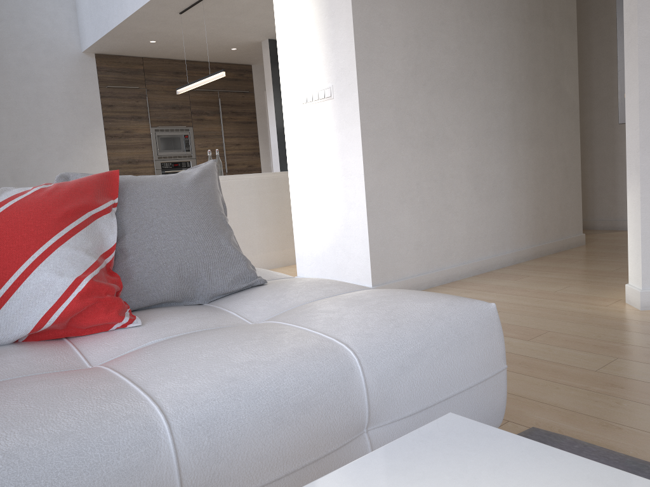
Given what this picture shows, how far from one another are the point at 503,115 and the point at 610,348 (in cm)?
231

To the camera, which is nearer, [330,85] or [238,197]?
[330,85]

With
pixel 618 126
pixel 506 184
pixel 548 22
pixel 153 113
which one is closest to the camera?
pixel 506 184

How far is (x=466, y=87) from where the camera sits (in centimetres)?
382

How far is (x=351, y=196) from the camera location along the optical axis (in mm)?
3372

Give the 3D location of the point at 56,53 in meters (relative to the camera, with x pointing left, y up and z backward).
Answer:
(3.16, 2.23, -6.61)

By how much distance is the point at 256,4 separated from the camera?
550 centimetres

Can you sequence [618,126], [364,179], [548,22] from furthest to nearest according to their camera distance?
1. [618,126]
2. [548,22]
3. [364,179]

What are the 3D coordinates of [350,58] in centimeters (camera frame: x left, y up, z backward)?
(-15, 106, -322)

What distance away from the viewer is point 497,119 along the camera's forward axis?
406 centimetres

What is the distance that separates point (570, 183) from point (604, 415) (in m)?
3.48

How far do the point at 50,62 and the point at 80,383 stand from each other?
6648 millimetres

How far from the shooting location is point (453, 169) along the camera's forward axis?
377 cm

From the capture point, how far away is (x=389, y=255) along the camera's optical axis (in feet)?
11.2

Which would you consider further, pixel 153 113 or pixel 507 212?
pixel 153 113

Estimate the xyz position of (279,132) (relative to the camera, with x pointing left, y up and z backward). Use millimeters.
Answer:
(565, 1380, -7011)

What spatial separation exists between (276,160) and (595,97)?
3.64 meters

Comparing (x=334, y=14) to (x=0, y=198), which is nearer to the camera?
(x=0, y=198)

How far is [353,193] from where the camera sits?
3356 mm

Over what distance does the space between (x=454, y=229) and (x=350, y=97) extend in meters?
1.17

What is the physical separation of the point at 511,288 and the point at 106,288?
2653 millimetres

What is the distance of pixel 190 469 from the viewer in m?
0.91

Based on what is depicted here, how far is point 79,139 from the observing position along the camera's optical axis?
6811 millimetres
